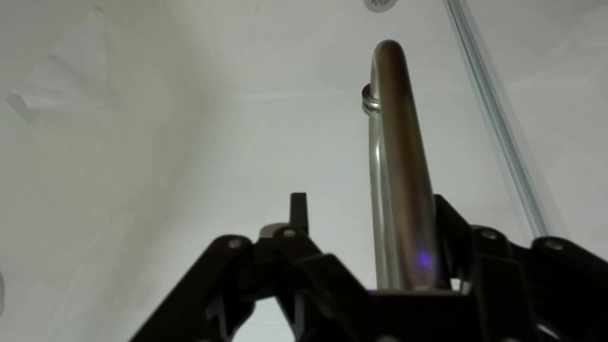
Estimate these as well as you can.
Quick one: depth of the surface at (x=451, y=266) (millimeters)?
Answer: 136 millimeters.
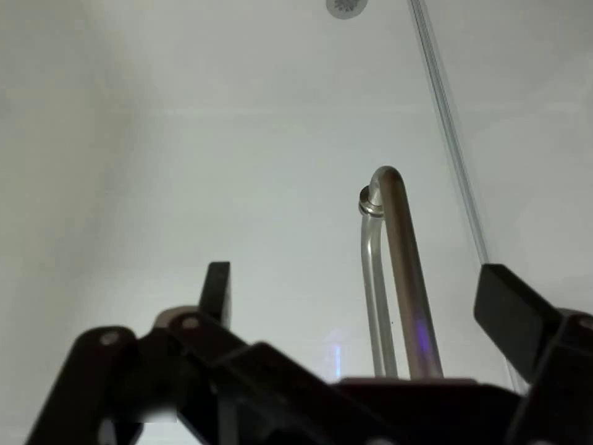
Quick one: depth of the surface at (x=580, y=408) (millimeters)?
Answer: 82 millimeters.
